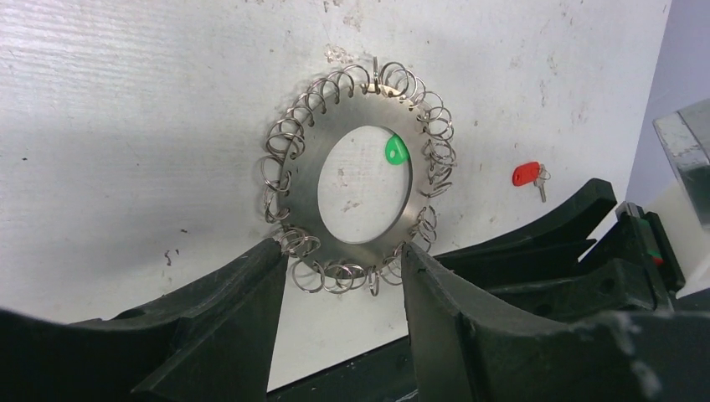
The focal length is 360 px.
<question>If I tell the robot to shift its gripper rightward in the camera frame, will that help it reach the red plastic key tag @ <526, 172>? Answer in JSON.</question>
<answer>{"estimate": "yes"}</answer>
<question>If a cursor moved straight across the picture from left to right, would it pass the red plastic key tag @ <526, 172> before the green tag @ <395, 148>? Answer in JSON.</question>
<answer>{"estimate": "no"}</answer>
<question>If an editor dragged the two together until they overlapped, respecting occlusion by depth, which of the red plastic key tag @ <526, 172> or the green tag @ <395, 148> would get covered? Answer in JSON.</question>
<answer>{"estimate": "the red plastic key tag"}</answer>
